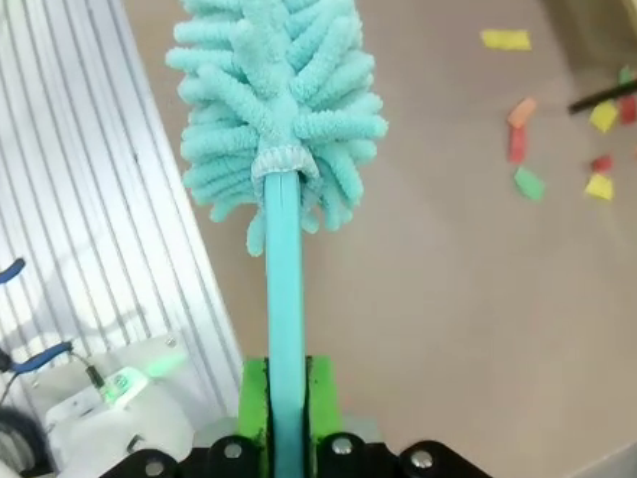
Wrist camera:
Estimate the distance that separates the point at [504, 455] and the point at [529, 280].
A. 0.192 m
B. 0.399 m
C. 0.831 m
D. 0.092 m
=> A
If I'm looking through this camera, how far away is the point at [504, 455]?
A. 0.271 m
B. 0.512 m
=> B
I'm checking: the point at [507, 72] further than 0.3 m from the camera?
A. No
B. Yes
=> B
quick check: the point at [64, 130] or the point at [493, 237] closer to cam?
A. the point at [493, 237]
B. the point at [64, 130]
=> A
